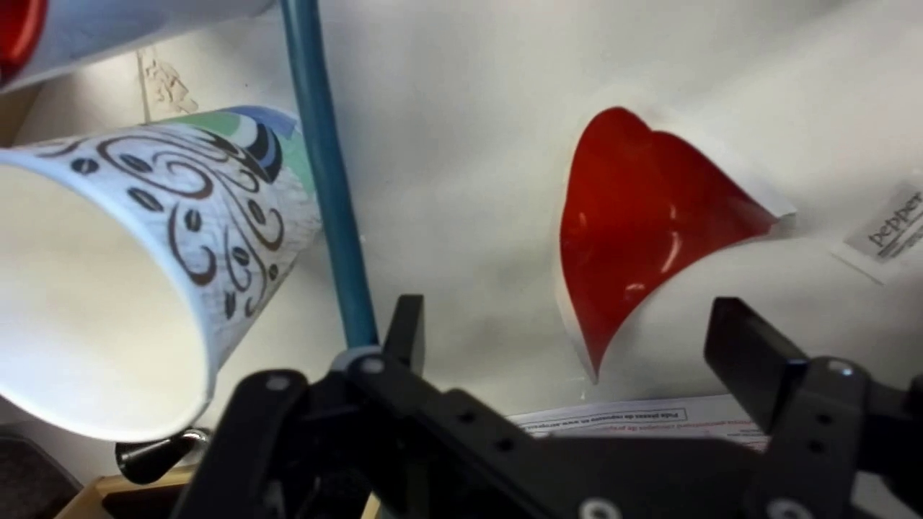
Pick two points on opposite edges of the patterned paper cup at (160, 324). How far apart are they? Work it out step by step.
Physical size ≈ 9.2 cm
Endpoints: (160, 122), (160, 438)
Size in the image = 438 − 122 = 316 px
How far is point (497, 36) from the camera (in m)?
0.19
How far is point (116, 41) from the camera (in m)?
0.13
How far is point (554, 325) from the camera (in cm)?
24.7
